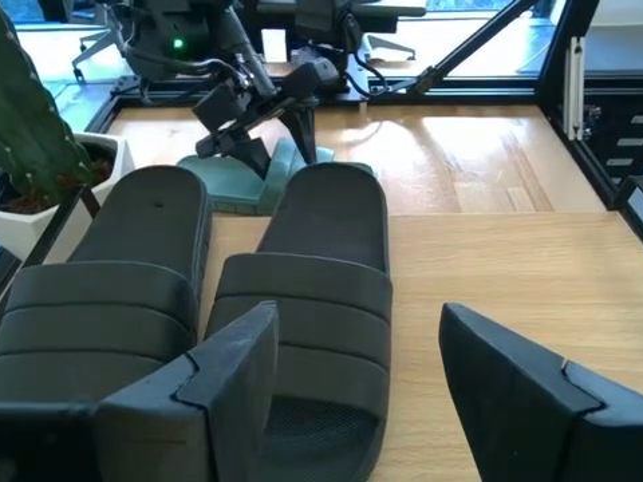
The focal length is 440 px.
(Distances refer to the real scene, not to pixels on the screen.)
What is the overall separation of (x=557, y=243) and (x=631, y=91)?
591 mm

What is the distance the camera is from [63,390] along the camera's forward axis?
0.186 metres

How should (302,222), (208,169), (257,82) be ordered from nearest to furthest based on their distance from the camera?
(302,222)
(257,82)
(208,169)

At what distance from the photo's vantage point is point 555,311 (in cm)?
26.6

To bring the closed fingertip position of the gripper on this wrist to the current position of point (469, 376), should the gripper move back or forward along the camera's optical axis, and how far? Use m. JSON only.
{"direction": "back", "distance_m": 0.025}

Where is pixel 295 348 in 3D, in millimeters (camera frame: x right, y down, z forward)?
(-12, 48, 193)

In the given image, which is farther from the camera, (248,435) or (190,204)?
(190,204)

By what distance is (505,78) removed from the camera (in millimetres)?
755

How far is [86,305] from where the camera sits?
20.5 centimetres

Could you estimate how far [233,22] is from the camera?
1.442ft

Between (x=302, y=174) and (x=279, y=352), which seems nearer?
(x=279, y=352)

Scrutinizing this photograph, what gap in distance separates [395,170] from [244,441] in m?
0.568

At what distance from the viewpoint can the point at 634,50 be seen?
2.839 meters

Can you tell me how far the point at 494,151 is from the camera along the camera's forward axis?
25.34 inches

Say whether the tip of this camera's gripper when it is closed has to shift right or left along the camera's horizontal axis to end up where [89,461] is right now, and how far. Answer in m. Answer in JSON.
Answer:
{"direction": "left", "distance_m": 0.029}

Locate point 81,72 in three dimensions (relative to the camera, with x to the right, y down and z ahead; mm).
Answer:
(-1658, -1158, 2960)

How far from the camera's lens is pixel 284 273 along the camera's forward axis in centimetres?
20.8

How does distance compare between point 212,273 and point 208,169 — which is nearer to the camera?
point 212,273

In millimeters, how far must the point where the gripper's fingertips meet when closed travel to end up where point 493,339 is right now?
38

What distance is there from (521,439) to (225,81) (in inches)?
16.66

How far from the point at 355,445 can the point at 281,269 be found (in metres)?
0.087

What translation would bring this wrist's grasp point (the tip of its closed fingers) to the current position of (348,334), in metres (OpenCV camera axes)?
(0.003, 0.022, 0.087)

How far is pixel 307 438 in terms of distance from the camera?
197 mm

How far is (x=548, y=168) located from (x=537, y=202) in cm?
8.6

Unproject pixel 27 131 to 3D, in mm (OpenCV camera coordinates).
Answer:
(-233, -86, 339)

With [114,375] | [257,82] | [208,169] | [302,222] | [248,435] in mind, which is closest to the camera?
[248,435]

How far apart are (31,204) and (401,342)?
0.338 meters
